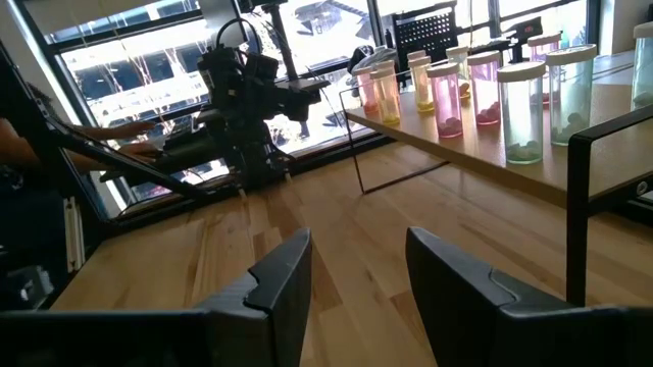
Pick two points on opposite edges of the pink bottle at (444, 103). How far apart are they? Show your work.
Physical size ≈ 6.3 cm
Edges: (442, 66), (447, 137)
Size in the image = sqrt((447 - 442)^2 + (137 - 66)^2) = 71 px
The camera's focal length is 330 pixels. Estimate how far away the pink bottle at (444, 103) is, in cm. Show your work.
Depth = focal length * physical size / size in the image = 330 * 6.3 / 71 = 29.3 cm
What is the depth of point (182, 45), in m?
3.337
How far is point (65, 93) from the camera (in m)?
3.106
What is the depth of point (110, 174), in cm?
69.3
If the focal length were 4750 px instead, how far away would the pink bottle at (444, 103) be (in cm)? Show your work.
Depth = focal length * physical size / size in the image = 4750 * 6.3 / 71 = 421.5 cm
